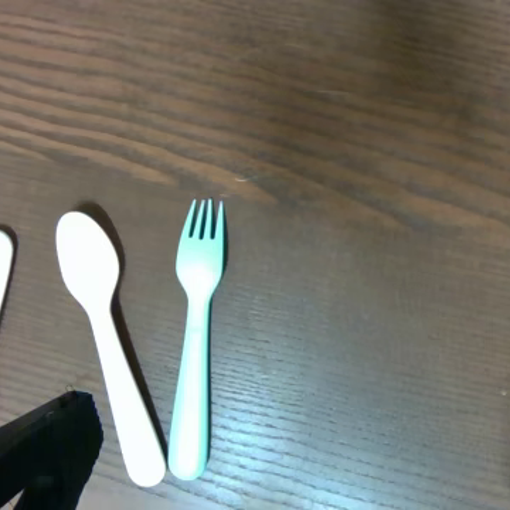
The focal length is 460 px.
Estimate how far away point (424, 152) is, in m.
0.265
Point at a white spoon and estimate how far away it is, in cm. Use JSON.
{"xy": [87, 255], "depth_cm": 25.9}
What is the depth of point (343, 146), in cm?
26.6
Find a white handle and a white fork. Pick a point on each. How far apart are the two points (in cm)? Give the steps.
White handle: at (187, 445), depth: about 26.0 cm
White fork: at (200, 248), depth: about 25.6 cm
Gap across the image: about 11.2 cm
Depth gap = 26.0 - 25.6 = 0.4 cm
Distance = sqrt(gap across the image^2 + depth gap^2) = sqrt(11.2^2 + 0.4^2) = 11.2 cm
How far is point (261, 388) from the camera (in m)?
0.266
